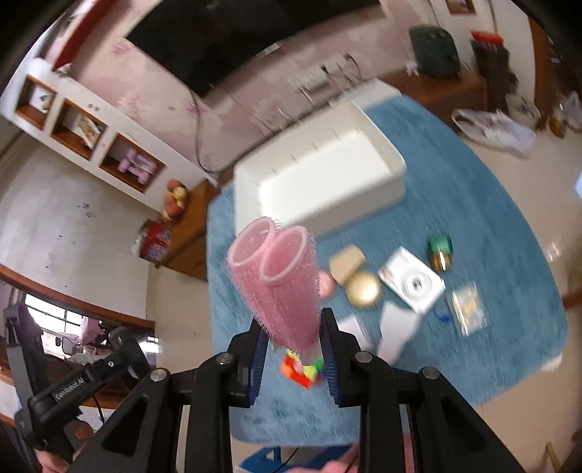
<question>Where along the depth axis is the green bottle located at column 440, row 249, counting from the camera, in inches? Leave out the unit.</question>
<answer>10.2</answer>
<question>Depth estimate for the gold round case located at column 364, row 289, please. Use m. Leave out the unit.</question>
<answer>0.317</answer>
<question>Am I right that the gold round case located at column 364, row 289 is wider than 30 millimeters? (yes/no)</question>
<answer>Yes</answer>
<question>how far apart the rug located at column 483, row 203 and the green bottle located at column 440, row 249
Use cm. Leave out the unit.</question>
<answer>13.3</answer>
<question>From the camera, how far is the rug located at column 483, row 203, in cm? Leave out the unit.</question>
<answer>26.0</answer>
